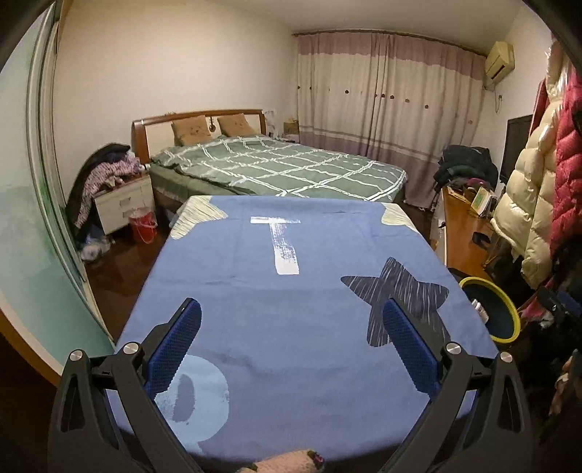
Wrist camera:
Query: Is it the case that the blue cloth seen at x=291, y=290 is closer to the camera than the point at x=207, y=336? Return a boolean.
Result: false
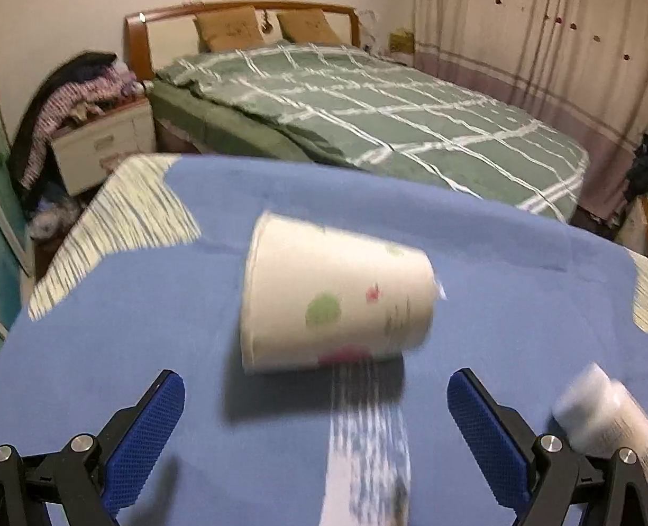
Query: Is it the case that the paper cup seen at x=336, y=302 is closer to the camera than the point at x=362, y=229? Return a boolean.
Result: true
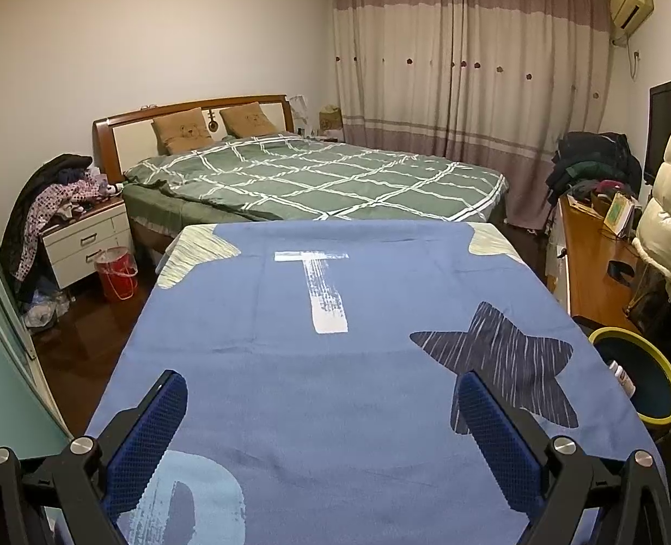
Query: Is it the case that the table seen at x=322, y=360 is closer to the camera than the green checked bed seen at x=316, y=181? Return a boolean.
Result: true
